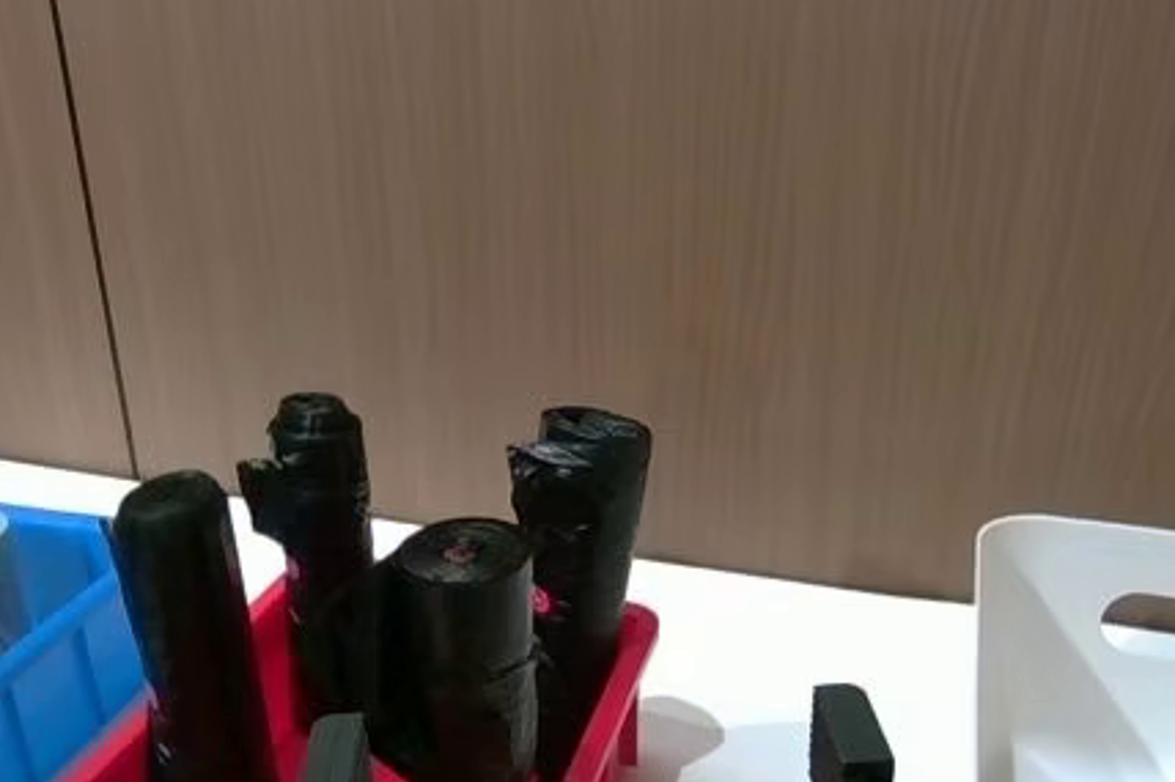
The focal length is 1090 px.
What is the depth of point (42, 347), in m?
0.747
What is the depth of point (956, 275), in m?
0.543
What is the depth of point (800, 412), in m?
0.596
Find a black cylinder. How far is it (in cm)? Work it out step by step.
Pixel: (215, 775)
Opposite edges: (147, 670), (253, 655)
Size in the image = √((253 − 147)² + (670 − 655)²) = 107 px
Physical size ≈ 3.6 cm
Distance from the camera = focal length × physical size ÷ size in the image = 1090 × 3.6 ÷ 107 = 36.7 cm
